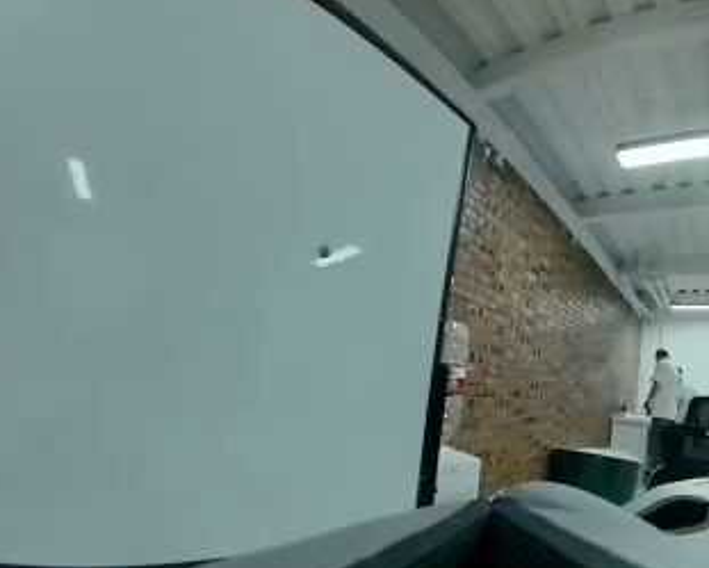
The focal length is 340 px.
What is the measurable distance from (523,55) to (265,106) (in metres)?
1.791

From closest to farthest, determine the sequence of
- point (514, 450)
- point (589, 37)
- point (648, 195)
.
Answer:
point (589, 37)
point (514, 450)
point (648, 195)

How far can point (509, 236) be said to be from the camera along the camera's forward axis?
75.02 inches

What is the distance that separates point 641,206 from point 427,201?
9.495 feet

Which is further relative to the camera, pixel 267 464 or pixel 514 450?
pixel 514 450

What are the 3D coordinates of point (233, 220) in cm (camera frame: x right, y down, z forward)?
(-15.3, -8.0, 46.1)

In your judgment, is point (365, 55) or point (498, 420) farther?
point (498, 420)

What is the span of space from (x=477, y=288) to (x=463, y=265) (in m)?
0.161

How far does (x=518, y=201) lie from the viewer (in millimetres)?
2006

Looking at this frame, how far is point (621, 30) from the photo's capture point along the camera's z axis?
1148 mm

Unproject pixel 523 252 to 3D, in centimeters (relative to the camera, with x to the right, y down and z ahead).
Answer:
(103.8, -23.2, 200.8)

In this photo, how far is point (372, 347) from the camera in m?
0.552

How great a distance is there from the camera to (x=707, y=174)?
5.712 ft

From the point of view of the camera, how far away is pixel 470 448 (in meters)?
1.591

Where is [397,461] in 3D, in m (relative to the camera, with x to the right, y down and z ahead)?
(0.059, 0.307, 0.555)

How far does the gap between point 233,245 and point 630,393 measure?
574.7 cm

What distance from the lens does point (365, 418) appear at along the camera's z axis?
53.3cm

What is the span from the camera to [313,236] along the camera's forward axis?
0.517 m

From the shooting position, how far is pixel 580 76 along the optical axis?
159.7 centimetres

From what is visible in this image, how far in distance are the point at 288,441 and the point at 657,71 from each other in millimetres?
2353

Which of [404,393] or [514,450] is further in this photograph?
[514,450]

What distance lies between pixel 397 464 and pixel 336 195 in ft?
1.489

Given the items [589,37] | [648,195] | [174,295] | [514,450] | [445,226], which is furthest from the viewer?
[648,195]
